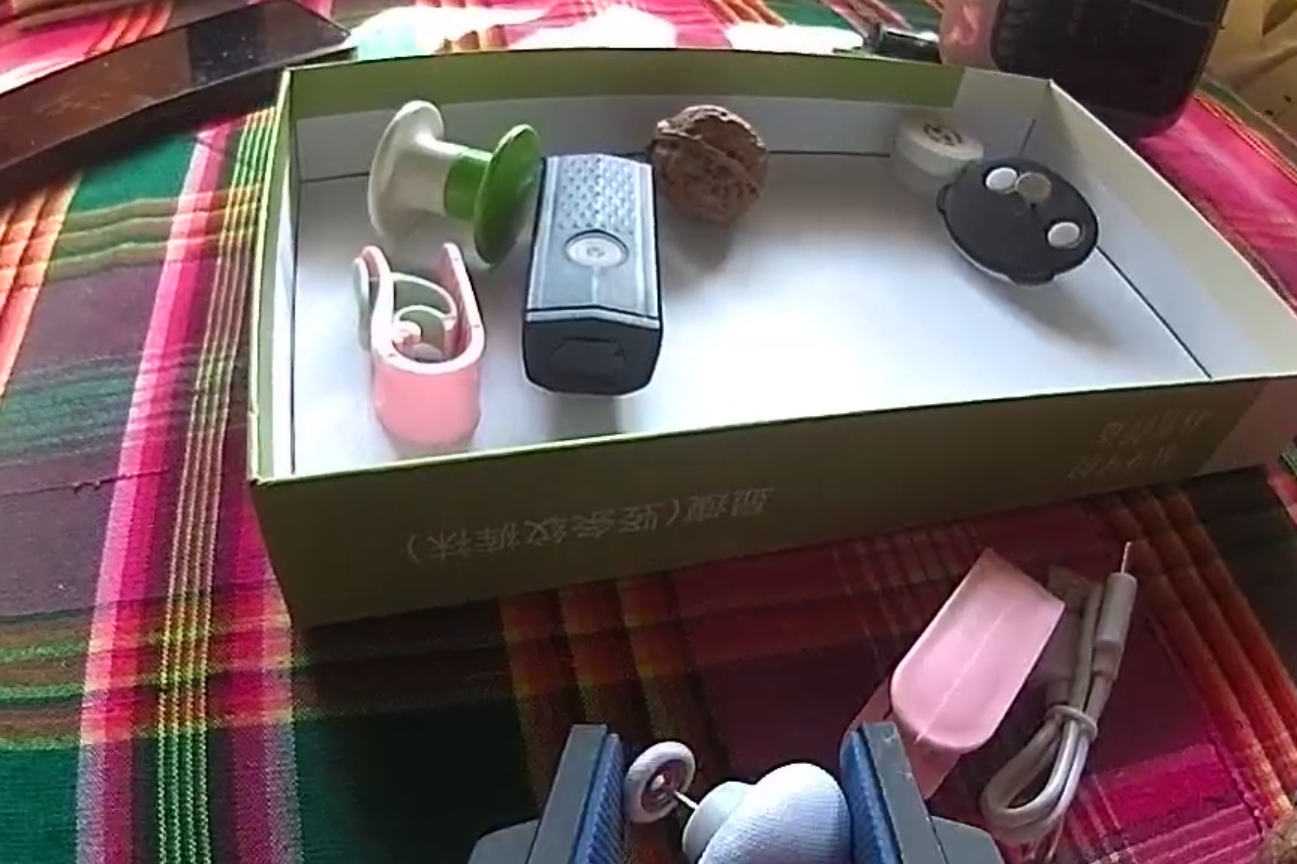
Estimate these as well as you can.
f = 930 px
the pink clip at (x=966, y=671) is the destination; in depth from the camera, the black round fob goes closer
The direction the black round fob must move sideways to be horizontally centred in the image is left.
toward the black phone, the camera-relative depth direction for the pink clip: farther
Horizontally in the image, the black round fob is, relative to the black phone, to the right.
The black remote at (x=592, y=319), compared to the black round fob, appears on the left side in the image.
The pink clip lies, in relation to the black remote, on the right side of it in the image.
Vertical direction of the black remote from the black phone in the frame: down
